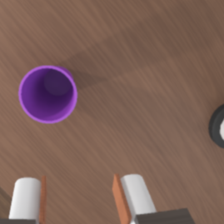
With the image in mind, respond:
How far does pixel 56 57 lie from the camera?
405 mm

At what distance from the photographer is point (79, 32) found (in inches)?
15.64

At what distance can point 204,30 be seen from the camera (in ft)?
1.360

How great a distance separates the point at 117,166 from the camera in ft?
1.548

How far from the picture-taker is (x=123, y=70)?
0.422 m

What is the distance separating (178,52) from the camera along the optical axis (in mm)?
421

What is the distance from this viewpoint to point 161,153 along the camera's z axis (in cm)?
47.2

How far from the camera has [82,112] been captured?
0.435 m
